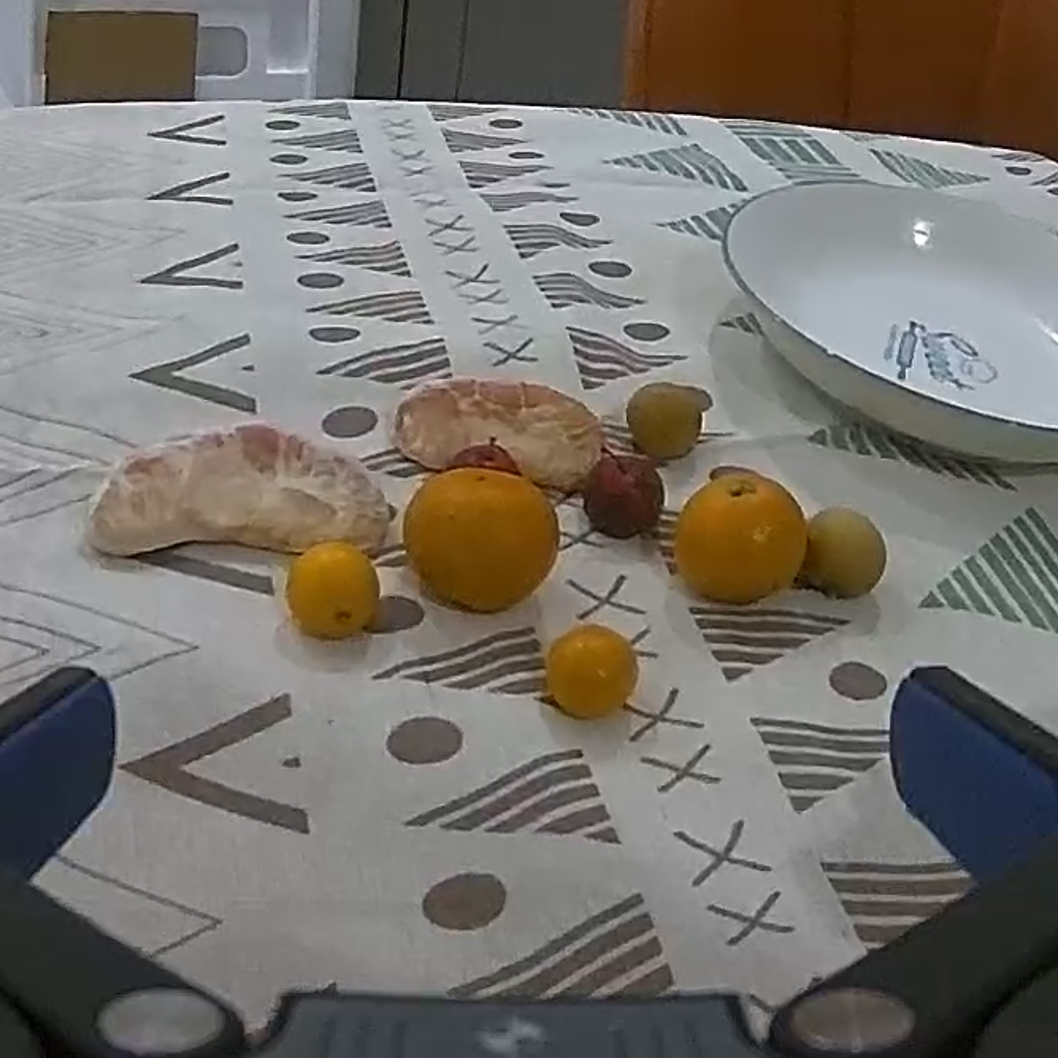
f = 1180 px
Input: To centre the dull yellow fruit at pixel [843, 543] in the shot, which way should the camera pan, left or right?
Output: right
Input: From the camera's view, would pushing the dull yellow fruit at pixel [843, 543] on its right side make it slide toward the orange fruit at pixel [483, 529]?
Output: yes
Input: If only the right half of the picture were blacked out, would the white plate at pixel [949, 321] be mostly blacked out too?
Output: yes
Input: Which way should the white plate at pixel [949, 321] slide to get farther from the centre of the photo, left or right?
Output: right
